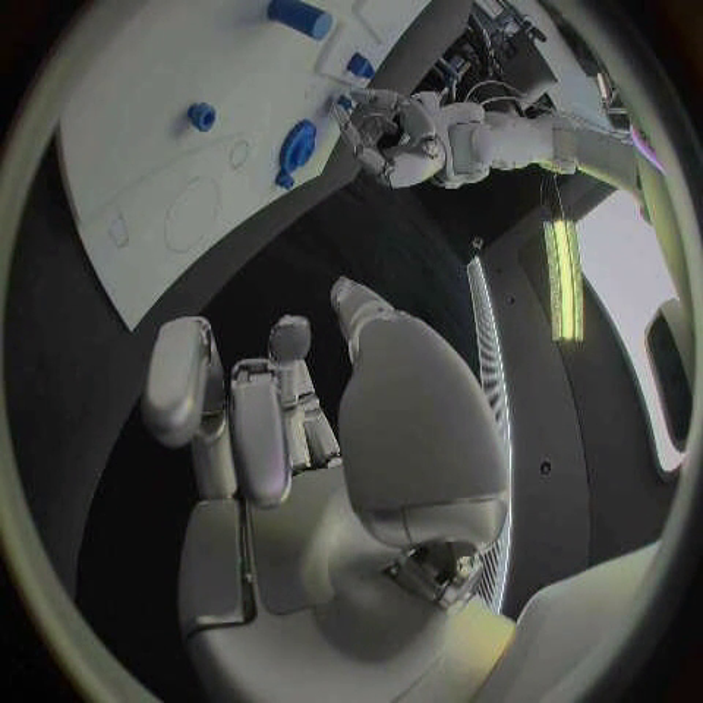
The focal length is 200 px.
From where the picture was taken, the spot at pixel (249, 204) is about 21.2 cm away.
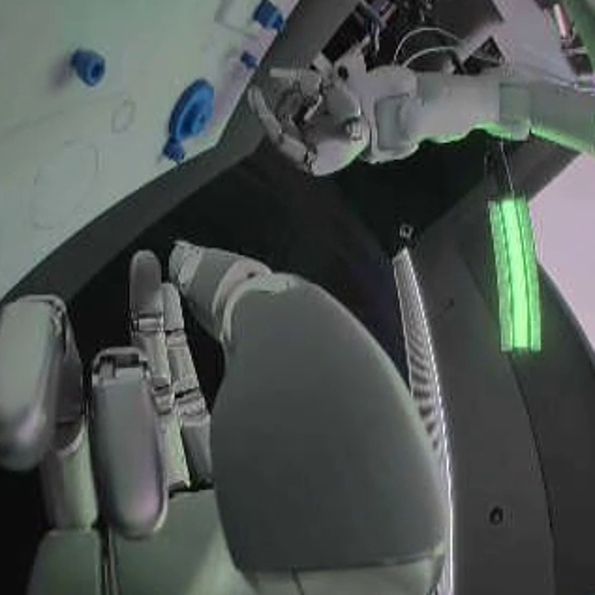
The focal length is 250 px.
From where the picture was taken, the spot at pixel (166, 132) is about 22.6 cm away.
